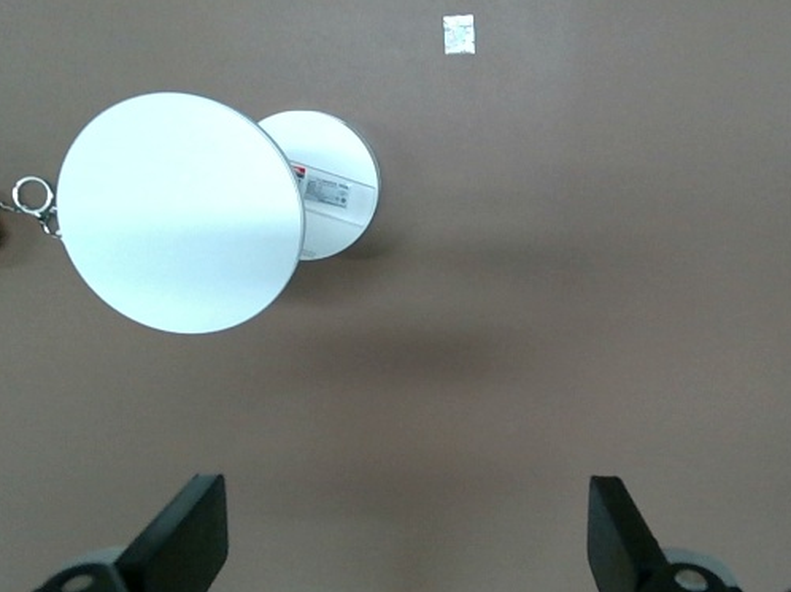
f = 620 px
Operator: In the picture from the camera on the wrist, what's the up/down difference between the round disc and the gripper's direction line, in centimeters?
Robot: Up: 7.3 cm.
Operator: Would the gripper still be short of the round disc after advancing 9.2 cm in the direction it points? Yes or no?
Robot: Yes.
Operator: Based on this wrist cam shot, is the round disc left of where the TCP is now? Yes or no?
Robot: Yes.
